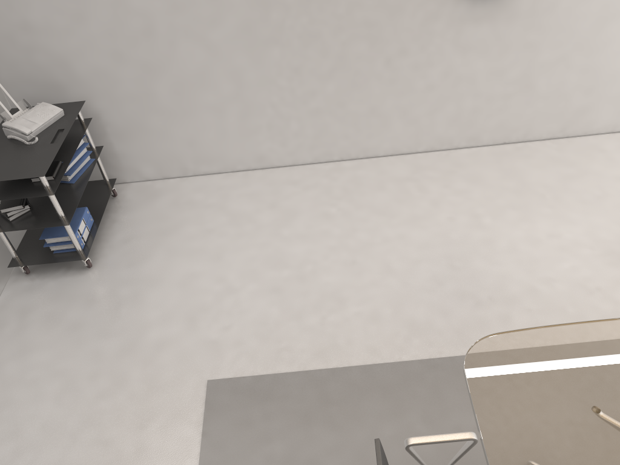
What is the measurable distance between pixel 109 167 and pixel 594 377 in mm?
3927

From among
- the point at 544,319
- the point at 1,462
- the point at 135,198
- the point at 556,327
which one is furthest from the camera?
the point at 135,198

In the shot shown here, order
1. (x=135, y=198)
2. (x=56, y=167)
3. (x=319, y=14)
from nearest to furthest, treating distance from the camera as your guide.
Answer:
(x=56, y=167) < (x=319, y=14) < (x=135, y=198)

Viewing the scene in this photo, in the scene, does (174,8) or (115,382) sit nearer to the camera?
(115,382)

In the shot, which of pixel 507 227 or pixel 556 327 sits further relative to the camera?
pixel 507 227

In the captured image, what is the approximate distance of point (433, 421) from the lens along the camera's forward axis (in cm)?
280

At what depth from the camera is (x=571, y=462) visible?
6.16ft

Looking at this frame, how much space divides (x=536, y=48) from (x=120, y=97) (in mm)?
3219

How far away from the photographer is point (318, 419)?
9.40ft

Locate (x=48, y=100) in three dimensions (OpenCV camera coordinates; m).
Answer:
(-2.03, -1.02, 4.16)

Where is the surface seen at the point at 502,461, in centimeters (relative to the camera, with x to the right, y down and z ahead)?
(68, 81, 191)

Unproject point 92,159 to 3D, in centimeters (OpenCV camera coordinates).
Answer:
(-169, -57, 416)

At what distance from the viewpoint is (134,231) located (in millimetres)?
4191

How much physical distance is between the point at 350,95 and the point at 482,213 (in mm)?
1377

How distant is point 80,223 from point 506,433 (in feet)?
10.3

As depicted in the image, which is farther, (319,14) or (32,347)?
(319,14)

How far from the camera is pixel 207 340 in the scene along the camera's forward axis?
3330mm

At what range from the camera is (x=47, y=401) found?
10.2 feet

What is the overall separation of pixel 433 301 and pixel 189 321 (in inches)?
61.7

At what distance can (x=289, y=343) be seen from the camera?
10.7 feet

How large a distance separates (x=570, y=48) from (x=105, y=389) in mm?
4064

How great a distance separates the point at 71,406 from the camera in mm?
3062

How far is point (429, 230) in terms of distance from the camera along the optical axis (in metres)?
3.91
